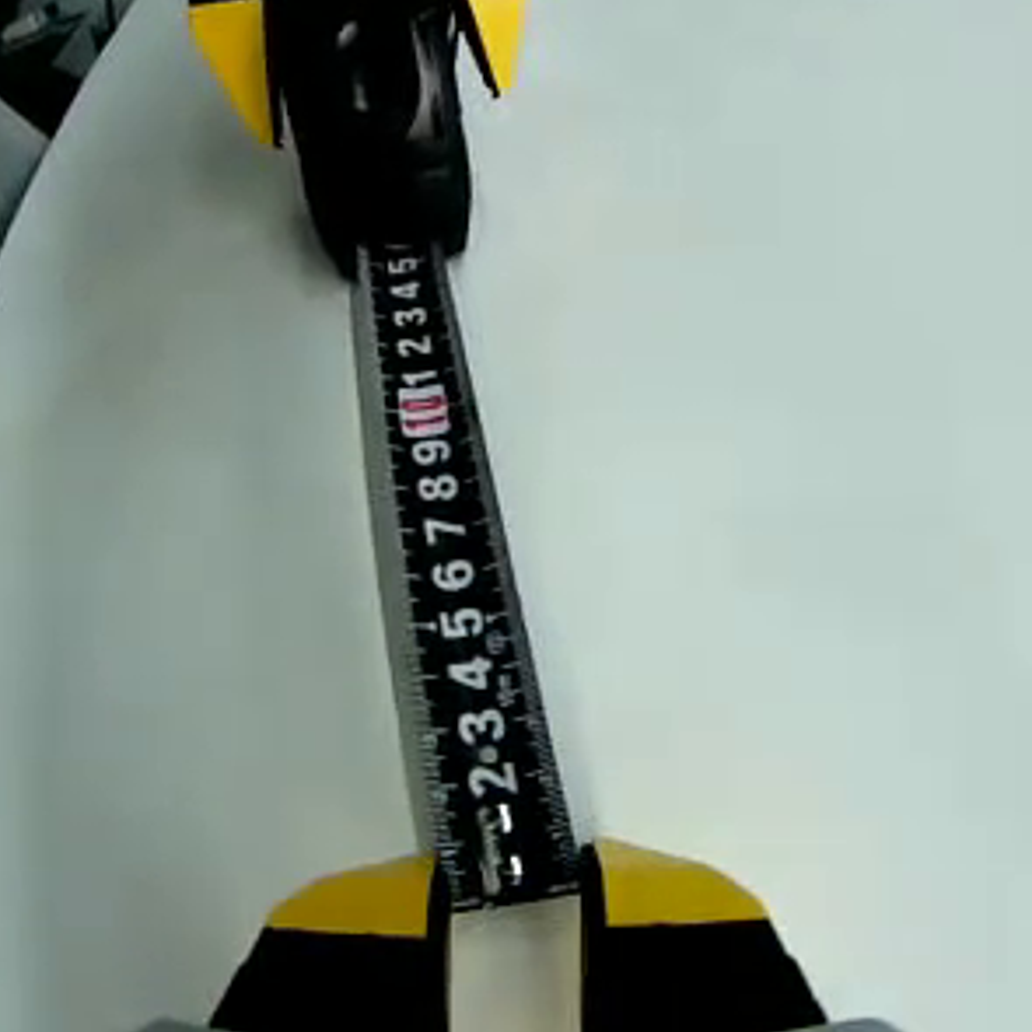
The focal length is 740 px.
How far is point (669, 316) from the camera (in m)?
0.189
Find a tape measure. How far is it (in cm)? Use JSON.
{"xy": [477, 725], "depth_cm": 12.6}
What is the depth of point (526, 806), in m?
0.118
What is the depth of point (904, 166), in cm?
22.6
